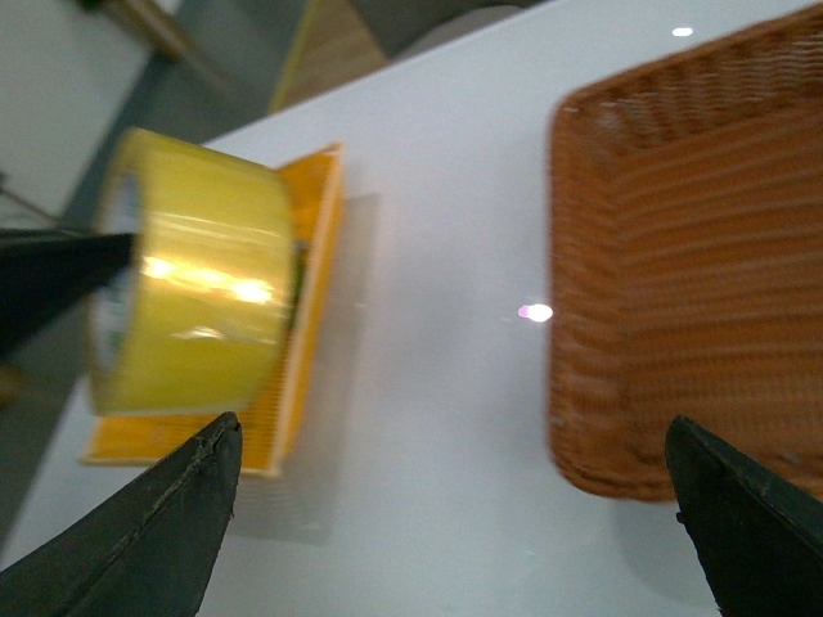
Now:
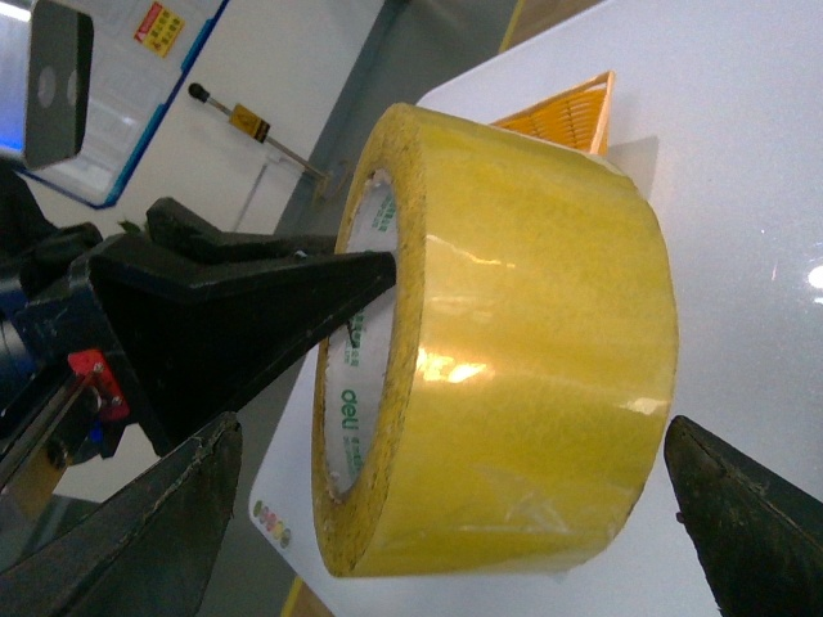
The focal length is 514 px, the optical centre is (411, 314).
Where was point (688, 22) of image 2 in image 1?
[396, 111]
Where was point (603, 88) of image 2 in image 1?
[336, 154]
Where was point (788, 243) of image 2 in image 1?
[462, 265]
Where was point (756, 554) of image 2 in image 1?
on the gripper
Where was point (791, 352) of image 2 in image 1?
[467, 339]
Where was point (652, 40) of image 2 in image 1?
[373, 121]
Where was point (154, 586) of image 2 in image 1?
on the gripper
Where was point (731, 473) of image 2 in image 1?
on the gripper
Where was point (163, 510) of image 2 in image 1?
on the gripper
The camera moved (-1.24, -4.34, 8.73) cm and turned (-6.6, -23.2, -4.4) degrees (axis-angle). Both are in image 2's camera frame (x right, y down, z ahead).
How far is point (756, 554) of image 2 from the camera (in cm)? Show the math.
Same point in image 1: it moves with the camera, so can't triangulate
Estimated depth: about 7.6 cm
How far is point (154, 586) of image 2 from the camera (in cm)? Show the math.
Same point in image 1: it moves with the camera, so can't triangulate
Estimated depth: about 7.2 cm
